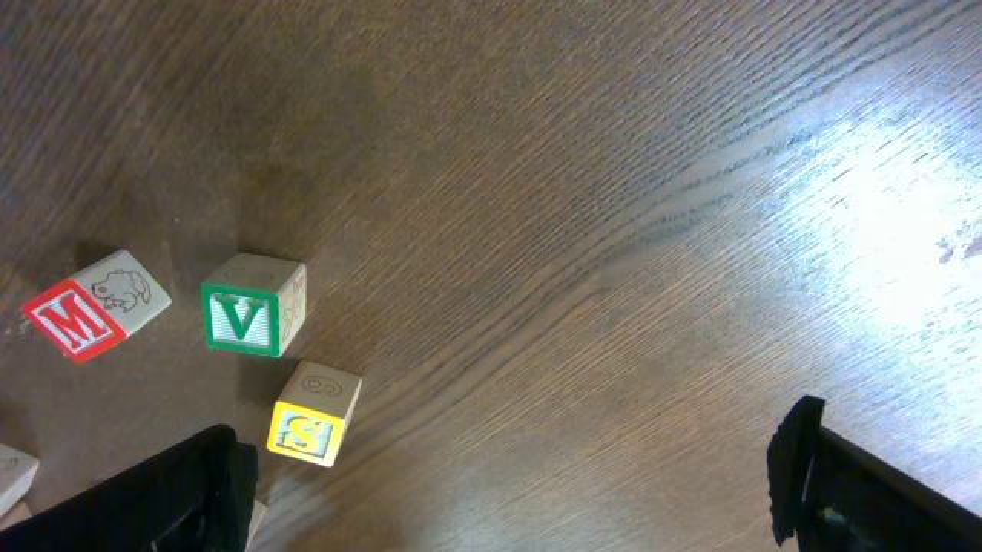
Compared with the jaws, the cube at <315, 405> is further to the left in the image.
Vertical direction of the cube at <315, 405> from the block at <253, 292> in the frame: down
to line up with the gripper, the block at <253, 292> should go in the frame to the right.
